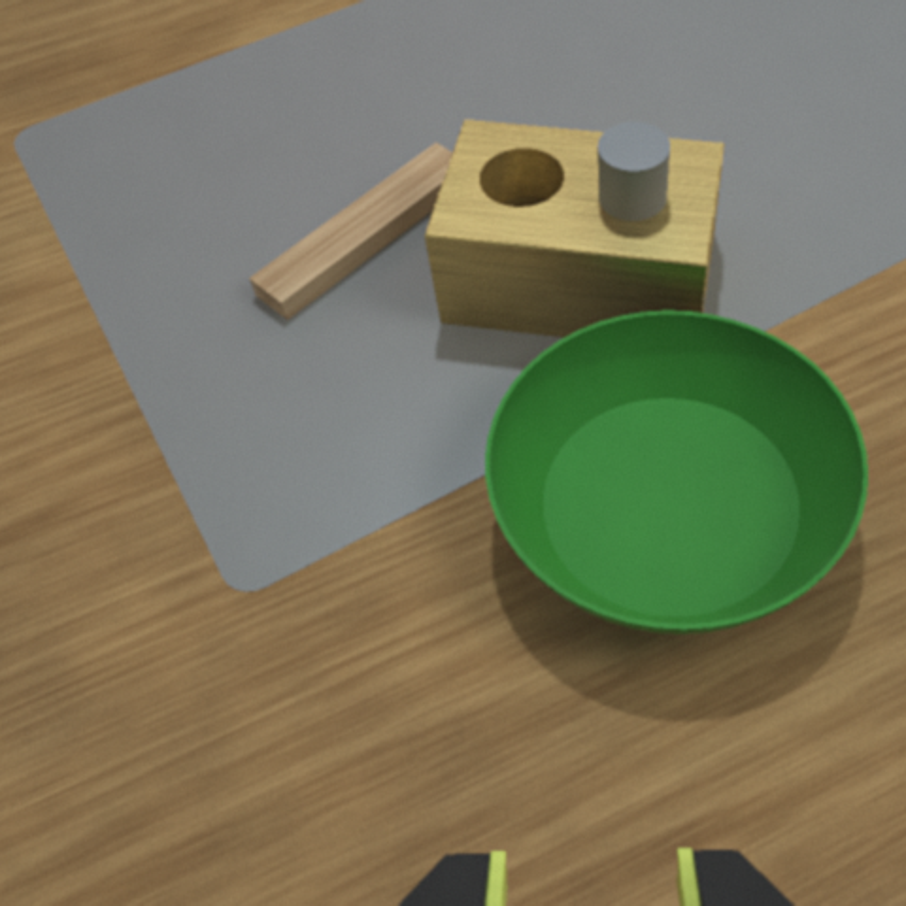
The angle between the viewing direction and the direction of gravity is 35°.
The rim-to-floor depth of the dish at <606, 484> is 2.3 cm.
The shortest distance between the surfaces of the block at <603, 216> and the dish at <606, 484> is 0.6 cm.
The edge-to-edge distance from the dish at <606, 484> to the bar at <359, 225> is 8.7 cm.
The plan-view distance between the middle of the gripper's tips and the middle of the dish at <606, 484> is 13.3 cm.
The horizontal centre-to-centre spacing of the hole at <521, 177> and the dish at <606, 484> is 10.0 cm.
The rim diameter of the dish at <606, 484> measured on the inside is 9.6 cm.
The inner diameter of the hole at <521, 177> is 2.5 cm.
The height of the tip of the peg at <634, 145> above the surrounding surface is 1.9 cm.
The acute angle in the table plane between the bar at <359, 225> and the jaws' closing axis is 47°.
